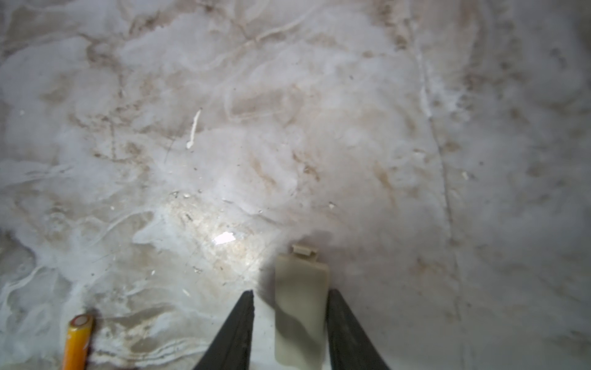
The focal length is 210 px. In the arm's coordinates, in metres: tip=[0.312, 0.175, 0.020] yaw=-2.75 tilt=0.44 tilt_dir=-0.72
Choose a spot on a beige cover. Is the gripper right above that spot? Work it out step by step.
Beige cover: pixel (300, 304)
Going straight down, the gripper lands at: (288, 302)
Gap right in the image ≈ 0.006 m
Gap up in the image ≈ -0.001 m
Image right, in the arm's axes = (cos(yaw), sin(yaw)) = (cos(-2.75), sin(-2.75)) = (-0.924, -0.382)
Image up, in the arm's axes = (-sin(yaw), cos(yaw)) = (0.382, -0.924)
Move = gap right × image right + gap up × image up = 0.006 × (-0.924, -0.382) + (-0.001) × (0.382, -0.924) = (-0.006, -0.001) m
New position = tip + move = (0.312, 0.175) + (-0.006, -0.001) = (0.306, 0.174) m
Length of the move = √((-0.006)² + (-0.001)²) = 0.006 m
Lined up (within 0.02 m)? 0.006 < 0.02, so yes
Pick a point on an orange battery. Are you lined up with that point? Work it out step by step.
Orange battery: pixel (76, 342)
Going straight down, the gripper lands at: (288, 302)
Gap right in the image ≈ -0.124 m
Gap up in the image ≈ -0.036 m
Image right, in the arm's axes = (cos(yaw), sin(yaw)) = (cos(-2.75), sin(-2.75)) = (-0.924, -0.382)
Image up, in the arm's axes = (-sin(yaw), cos(yaw)) = (0.382, -0.924)
Move = gap right × image right + gap up × image up = -0.124 × (-0.924, -0.382) + (-0.036) × (0.382, -0.924) = (0.101, 0.081) m
New position = tip + move = (0.312, 0.175) + (0.101, 0.081) = (0.413, 0.256) m
Length of the move = √(0.101² + 0.081²) = 0.129 m
Lined up (within 0.02 m)? 0.129 ≥ 0.02, so no
